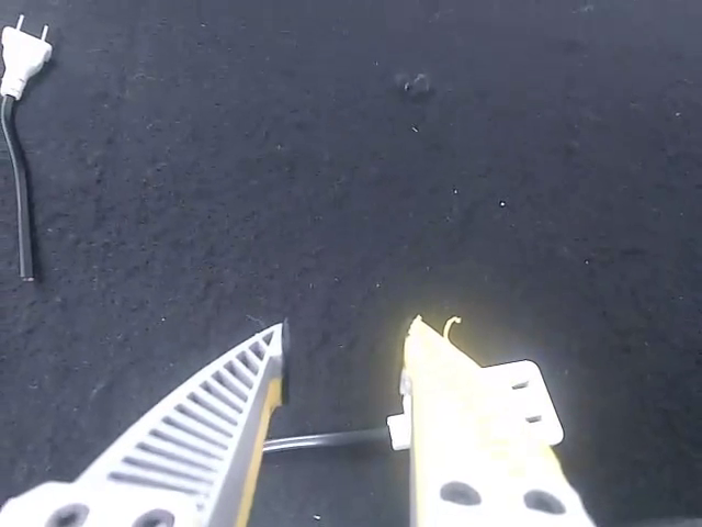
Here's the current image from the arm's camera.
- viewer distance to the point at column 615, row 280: 21.6 cm
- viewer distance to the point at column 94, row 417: 18.9 cm
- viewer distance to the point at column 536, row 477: 7.7 cm
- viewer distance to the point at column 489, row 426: 8.6 cm
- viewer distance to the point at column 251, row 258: 22.4 cm
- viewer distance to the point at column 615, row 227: 23.0 cm
